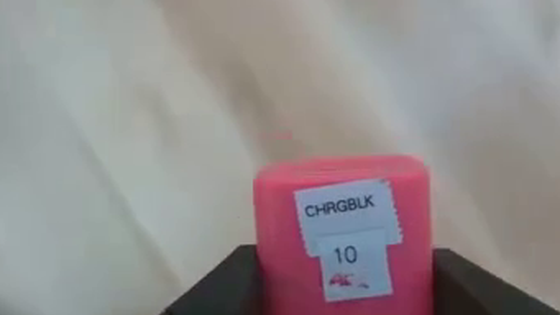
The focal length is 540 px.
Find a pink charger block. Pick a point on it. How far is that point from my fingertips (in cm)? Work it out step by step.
Where the fingertips would meet: pixel (346, 267), depth ≈ 10.9 cm
Pink charger block: pixel (342, 205), depth ≈ 8.9 cm
Ahead = object depth - fingertip depth = 8.9 - 10.9 = -2.0 cm
Right of the fingertips ≈ -0.3 cm
Down from the fingertips ≈ -1.4 cm
Total distance = sqrt(ahead^2 + right^2 + down^2) = sqrt((-2.0)^2 + (-0.3)^2 + (-1.4)^2) = 2.5 cm
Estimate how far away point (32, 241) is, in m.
0.172
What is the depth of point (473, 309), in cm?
7.9
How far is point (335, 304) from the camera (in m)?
0.091
